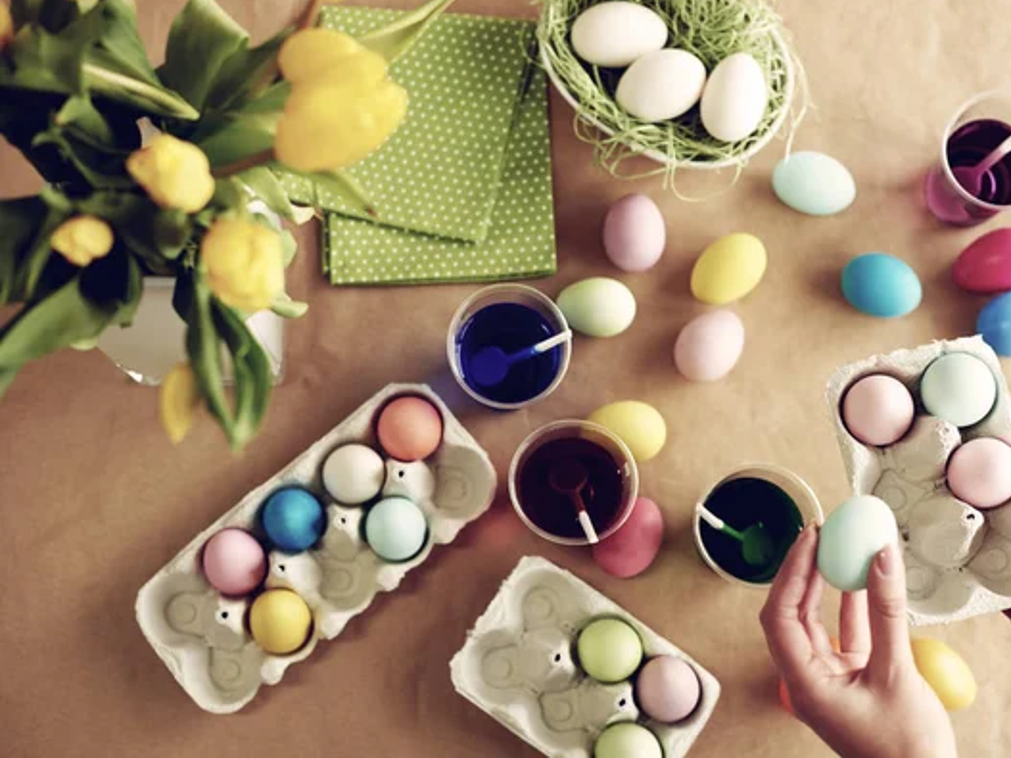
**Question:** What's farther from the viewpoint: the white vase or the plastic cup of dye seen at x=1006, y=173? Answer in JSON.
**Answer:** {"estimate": "plastic cup of dye"}

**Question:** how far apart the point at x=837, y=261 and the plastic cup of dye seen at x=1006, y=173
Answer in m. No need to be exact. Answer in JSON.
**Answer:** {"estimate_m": 0.13}

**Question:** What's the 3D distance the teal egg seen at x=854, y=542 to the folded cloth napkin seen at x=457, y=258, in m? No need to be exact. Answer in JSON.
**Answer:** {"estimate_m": 0.33}

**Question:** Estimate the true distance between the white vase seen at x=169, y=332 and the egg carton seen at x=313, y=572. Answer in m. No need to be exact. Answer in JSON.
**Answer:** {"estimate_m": 0.18}

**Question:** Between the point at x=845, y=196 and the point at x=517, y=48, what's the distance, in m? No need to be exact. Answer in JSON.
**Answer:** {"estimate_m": 0.25}

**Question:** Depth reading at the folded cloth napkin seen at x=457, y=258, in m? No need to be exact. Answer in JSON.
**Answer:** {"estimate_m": 0.90}

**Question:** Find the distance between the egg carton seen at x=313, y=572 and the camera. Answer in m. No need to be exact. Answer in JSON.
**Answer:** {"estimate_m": 0.85}

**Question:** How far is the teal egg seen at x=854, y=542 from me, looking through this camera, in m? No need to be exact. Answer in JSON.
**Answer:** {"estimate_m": 0.76}

